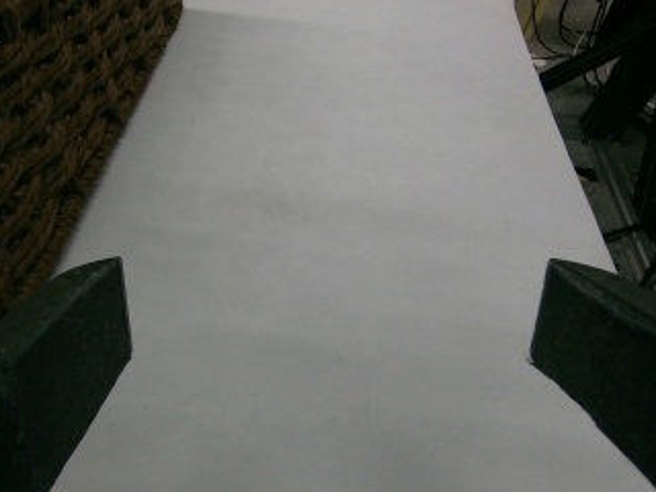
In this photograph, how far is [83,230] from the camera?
0.177 m

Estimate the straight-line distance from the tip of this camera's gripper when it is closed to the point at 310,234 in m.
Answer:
0.078

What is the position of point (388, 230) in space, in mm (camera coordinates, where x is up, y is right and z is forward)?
(7, 26, 196)

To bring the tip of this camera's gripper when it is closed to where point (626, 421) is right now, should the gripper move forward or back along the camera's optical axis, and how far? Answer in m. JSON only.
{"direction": "back", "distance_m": 0.039}

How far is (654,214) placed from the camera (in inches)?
44.85

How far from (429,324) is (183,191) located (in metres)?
0.119

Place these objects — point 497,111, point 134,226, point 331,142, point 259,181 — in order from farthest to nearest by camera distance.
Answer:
point 497,111, point 331,142, point 259,181, point 134,226

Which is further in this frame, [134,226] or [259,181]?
[259,181]

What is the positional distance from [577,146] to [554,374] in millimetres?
1498

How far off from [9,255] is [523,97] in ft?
0.889

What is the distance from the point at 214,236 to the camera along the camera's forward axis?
18.3 centimetres

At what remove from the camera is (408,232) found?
0.644 feet

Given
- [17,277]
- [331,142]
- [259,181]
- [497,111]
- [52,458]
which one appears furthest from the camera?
[497,111]

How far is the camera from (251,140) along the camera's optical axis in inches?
8.77

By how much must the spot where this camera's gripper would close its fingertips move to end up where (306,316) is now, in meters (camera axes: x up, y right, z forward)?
(-0.020, -0.007, 0.053)

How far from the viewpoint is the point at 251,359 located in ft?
0.500

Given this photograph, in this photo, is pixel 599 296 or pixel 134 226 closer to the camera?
pixel 599 296

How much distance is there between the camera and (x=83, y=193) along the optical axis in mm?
180

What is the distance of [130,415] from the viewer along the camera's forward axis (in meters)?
0.136

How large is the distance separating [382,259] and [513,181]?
0.086 meters

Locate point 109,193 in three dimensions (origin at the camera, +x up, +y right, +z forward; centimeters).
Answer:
(2.3, -9.7, 19.1)

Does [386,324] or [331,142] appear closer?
[386,324]

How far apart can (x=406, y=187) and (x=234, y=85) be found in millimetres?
117

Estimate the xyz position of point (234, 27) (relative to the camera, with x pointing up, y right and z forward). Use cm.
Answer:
(14.5, -6.2, 29.1)

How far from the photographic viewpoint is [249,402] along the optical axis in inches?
5.65

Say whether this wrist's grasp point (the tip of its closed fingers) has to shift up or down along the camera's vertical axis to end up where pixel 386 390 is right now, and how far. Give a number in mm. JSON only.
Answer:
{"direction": "down", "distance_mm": 42}

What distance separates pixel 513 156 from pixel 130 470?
21.8 centimetres
